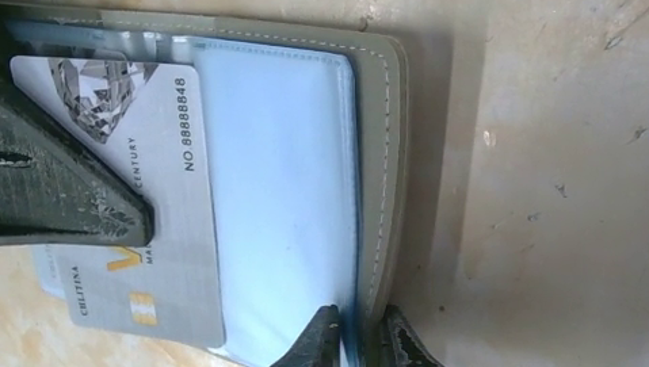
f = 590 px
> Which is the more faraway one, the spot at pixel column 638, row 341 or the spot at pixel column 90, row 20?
the spot at pixel column 90, row 20
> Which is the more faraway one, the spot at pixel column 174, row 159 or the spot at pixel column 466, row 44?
the spot at pixel column 174, row 159
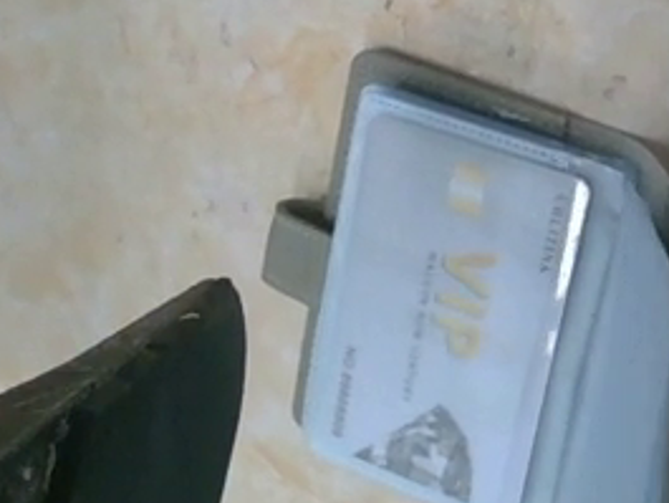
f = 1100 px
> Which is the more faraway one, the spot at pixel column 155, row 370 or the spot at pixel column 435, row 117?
the spot at pixel column 435, row 117
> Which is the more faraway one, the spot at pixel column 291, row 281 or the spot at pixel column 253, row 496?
the spot at pixel column 253, row 496
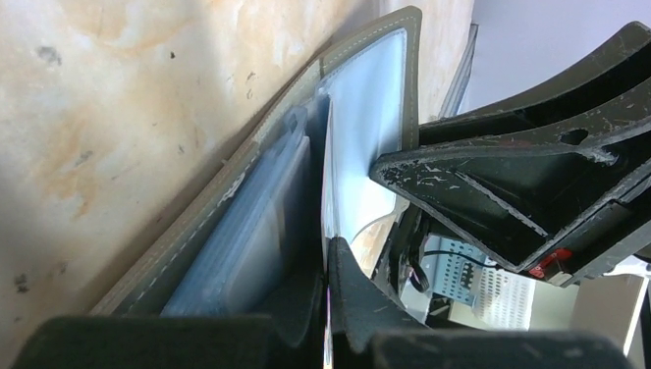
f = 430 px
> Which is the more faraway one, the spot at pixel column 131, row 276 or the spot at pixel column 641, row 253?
the spot at pixel column 641, row 253
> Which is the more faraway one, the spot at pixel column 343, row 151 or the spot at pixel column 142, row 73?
the spot at pixel column 343, row 151
